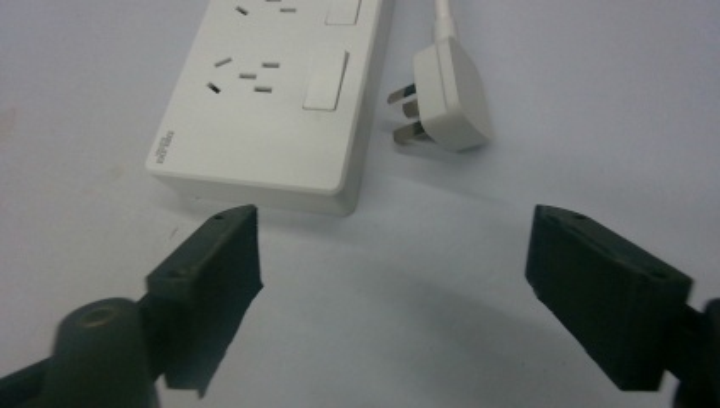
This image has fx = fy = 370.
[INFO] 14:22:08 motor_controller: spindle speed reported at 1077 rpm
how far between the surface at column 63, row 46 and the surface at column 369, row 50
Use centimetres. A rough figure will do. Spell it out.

twenty centimetres

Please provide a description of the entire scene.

A white power strip with sockets and rocker switches lies on a plain, pale surface, and a white three-pin plug with a cord rests to its right. Two dark gripper fingers extend into view from the lower left and lower right, with an empty space between them.

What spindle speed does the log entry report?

1077 rpm

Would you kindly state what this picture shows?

The picture shows a white power strip and an unplugged white plug on a pale surface, with the dark fingers of a gripper in the foreground.

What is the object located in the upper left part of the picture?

It is a white power strip.

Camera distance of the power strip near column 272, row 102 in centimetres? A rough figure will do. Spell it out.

fifteen centimetres

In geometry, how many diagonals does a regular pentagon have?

A regular pentagon has five diagonals.

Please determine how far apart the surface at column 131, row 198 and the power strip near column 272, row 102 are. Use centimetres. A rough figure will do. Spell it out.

nine centimetres

